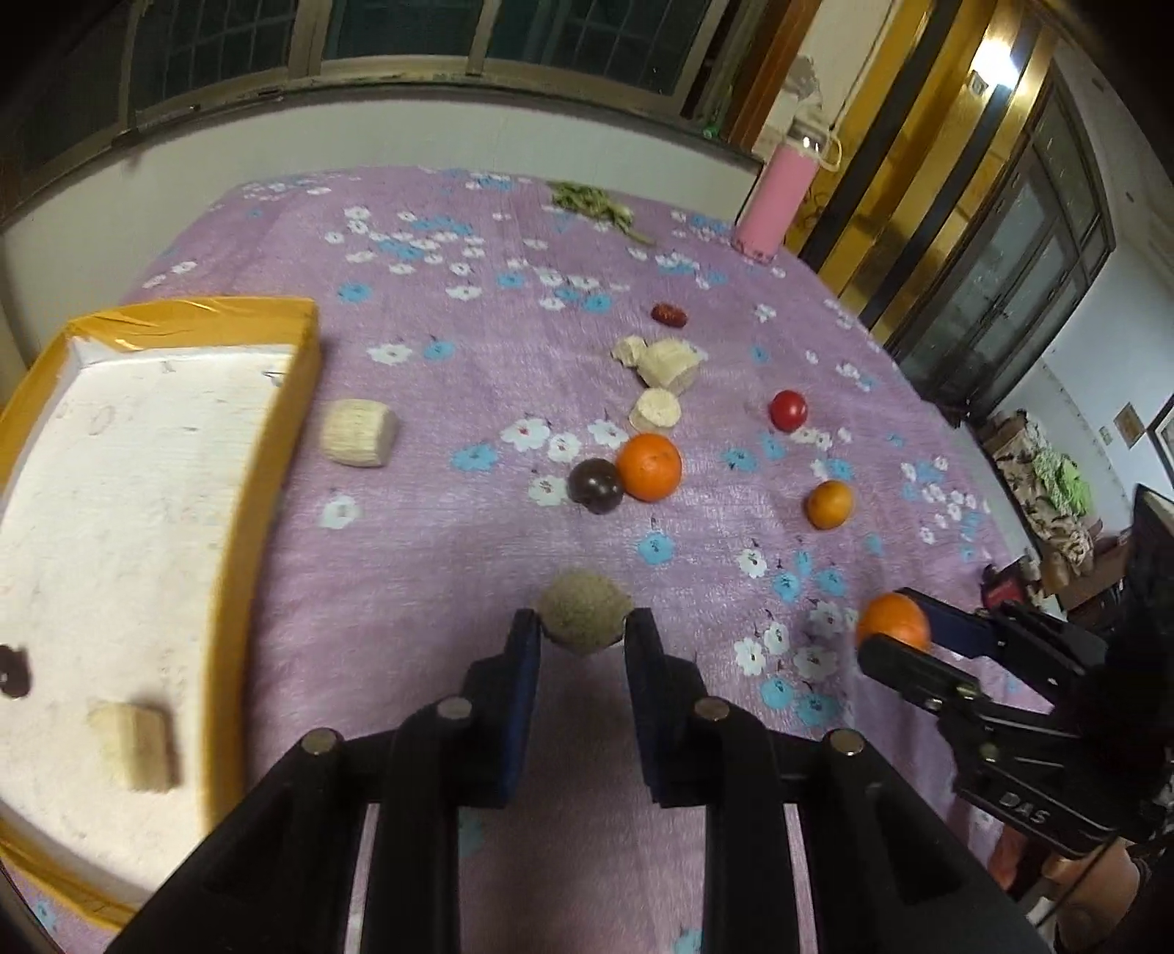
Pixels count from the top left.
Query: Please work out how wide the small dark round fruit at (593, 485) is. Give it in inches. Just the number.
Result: 1.0
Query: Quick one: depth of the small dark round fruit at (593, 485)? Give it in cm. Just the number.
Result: 21.1
